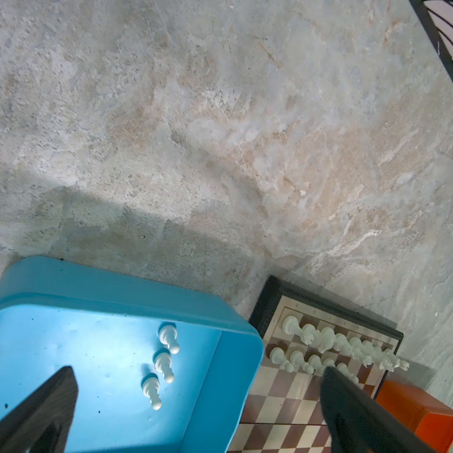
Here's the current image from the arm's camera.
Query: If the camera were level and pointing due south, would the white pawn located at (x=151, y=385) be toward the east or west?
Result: East.
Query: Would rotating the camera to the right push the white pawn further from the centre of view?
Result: Yes.
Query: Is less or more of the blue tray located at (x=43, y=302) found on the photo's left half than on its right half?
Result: More.
